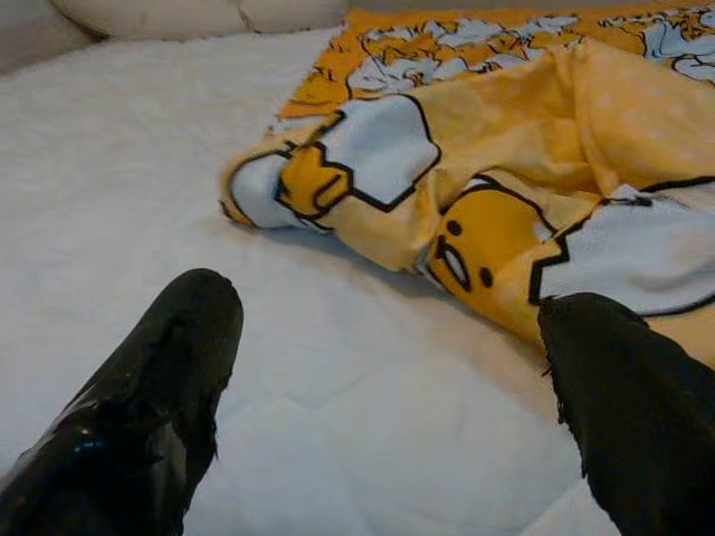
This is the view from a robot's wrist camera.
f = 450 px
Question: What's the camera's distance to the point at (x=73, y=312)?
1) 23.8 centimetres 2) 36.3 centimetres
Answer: 2

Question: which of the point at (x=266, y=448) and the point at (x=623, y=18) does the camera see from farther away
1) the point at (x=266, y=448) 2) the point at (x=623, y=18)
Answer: 2

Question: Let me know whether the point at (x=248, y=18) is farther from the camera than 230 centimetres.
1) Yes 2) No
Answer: 2

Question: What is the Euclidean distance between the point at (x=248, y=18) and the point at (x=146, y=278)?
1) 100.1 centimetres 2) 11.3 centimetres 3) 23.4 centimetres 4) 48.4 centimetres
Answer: 1

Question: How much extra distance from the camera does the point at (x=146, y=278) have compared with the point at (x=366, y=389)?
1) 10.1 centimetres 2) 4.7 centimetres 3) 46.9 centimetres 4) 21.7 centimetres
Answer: 1

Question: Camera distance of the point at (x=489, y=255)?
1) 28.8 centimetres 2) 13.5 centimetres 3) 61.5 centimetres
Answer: 1

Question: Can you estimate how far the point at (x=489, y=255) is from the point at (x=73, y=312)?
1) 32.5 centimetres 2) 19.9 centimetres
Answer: 1

